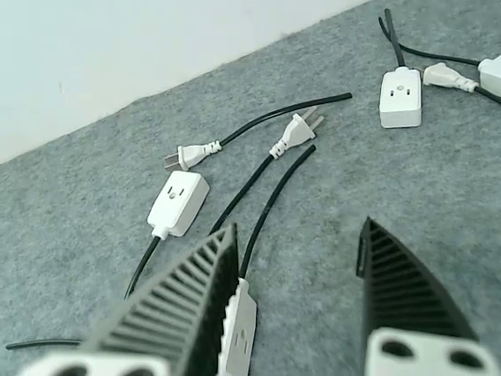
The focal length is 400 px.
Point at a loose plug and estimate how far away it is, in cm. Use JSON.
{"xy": [295, 129], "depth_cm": 32.5}
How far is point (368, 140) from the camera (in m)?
0.314
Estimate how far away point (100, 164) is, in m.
0.404
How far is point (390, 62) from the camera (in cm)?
37.3
